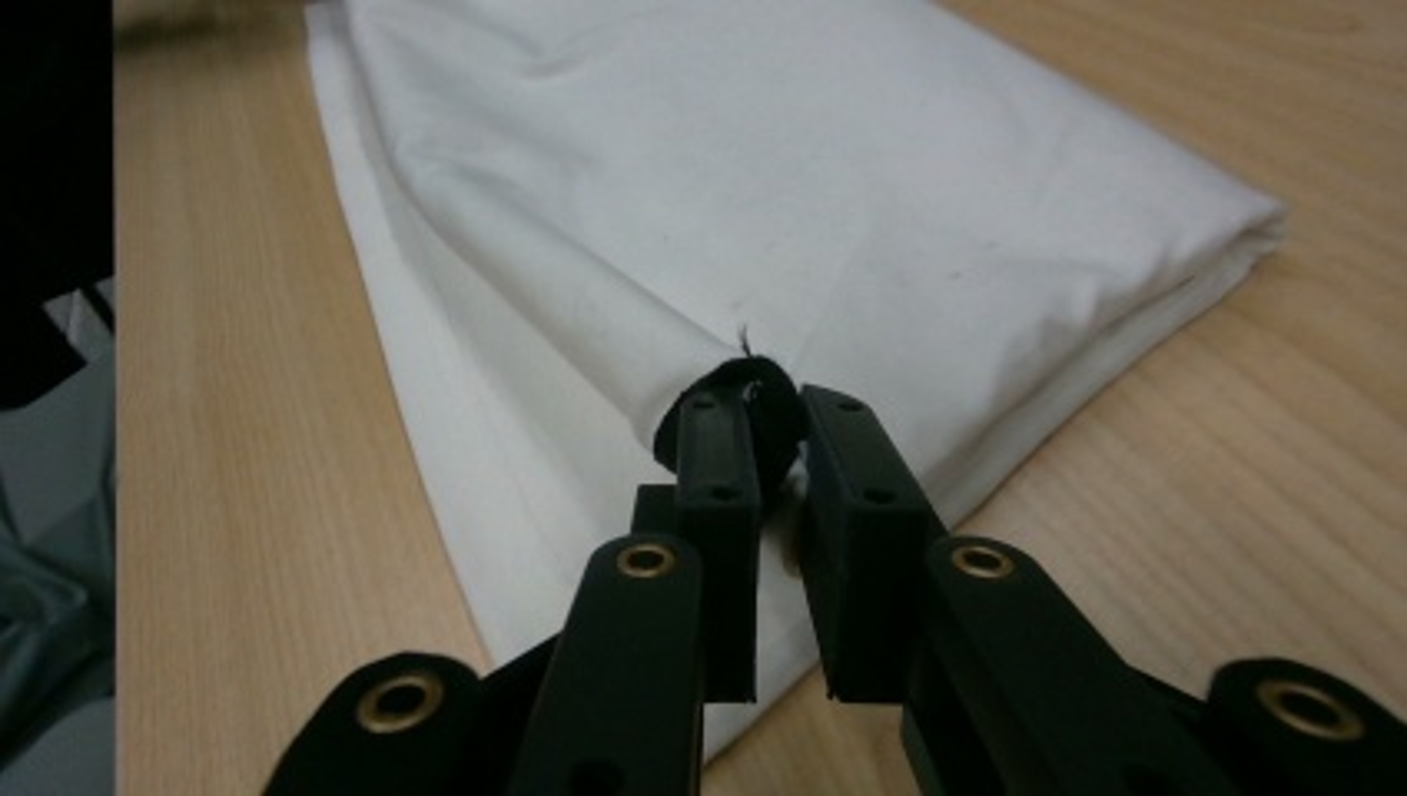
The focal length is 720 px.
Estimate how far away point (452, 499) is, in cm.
15.9
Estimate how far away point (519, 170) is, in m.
0.223
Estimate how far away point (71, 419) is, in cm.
31.8
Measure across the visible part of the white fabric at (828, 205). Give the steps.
True size ≈ 20.5 cm
Opposite edges: (384, 341), (1124, 115)
Size in the image = √((1124 − 384)² + (341 − 115)²) = 774 px
